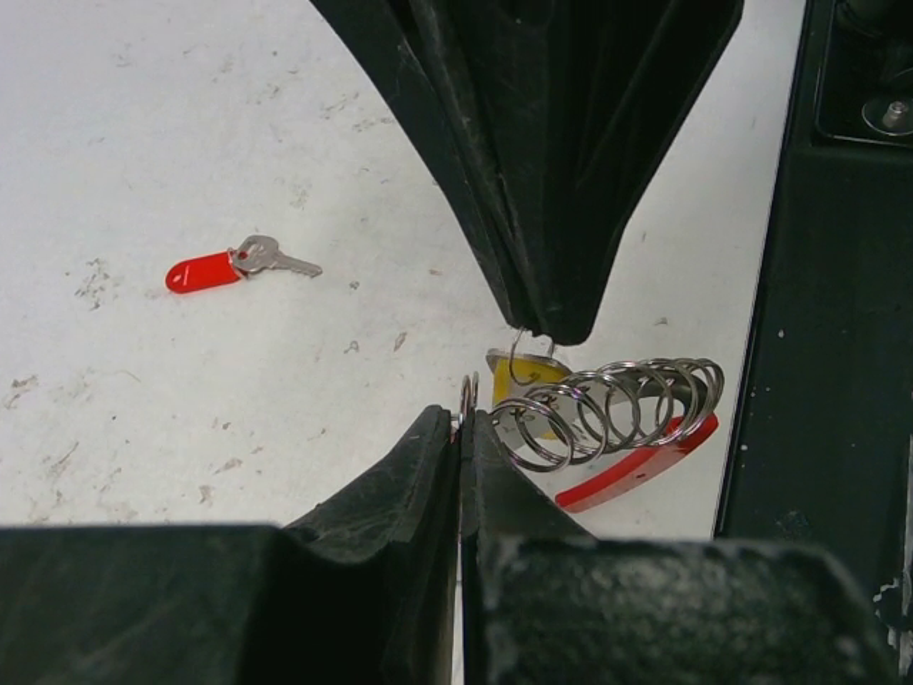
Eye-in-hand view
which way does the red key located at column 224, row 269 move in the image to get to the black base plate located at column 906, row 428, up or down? down
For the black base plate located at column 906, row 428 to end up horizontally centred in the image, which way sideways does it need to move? left
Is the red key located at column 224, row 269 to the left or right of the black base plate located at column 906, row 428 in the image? left
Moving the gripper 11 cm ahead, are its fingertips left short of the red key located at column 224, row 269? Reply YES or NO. YES
